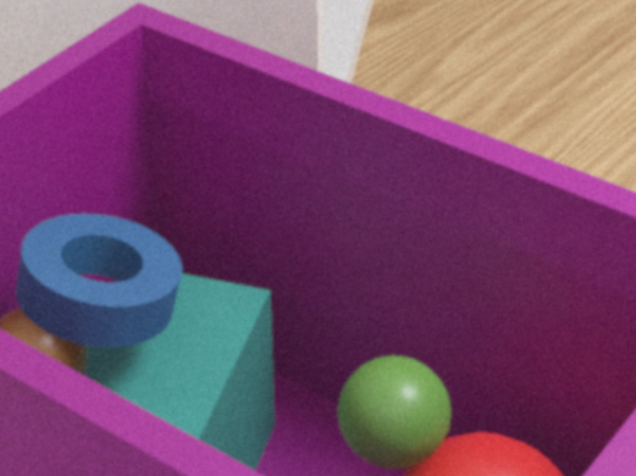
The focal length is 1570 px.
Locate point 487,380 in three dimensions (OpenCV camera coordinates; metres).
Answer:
(0.069, 0.058, 0.651)

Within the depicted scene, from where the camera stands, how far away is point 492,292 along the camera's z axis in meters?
0.622

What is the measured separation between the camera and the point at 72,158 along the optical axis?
0.660 m

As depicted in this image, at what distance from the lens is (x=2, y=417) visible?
1.694 feet

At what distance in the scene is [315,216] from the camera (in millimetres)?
662

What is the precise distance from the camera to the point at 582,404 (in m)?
0.625

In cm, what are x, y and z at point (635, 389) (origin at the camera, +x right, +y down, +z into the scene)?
(12.0, 5.7, 60.3)

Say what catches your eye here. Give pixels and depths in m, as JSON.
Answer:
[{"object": "ball", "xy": [394, 413], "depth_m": 0.585}]

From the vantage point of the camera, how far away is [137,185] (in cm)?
70.7

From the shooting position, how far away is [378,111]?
2.005 feet

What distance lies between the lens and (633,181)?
33.81 inches
